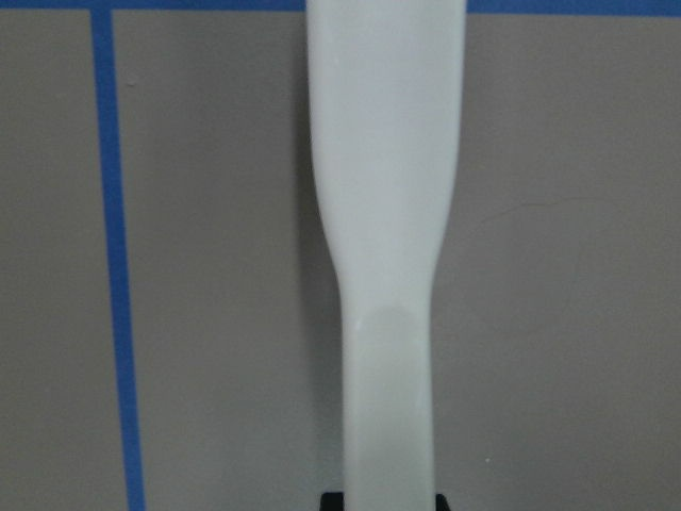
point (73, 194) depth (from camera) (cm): 24.2
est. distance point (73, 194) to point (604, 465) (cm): 32.0
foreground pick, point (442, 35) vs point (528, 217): point (442, 35)
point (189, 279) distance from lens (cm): 25.2
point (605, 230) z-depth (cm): 24.7
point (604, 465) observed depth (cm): 27.7
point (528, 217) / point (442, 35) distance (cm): 12.2
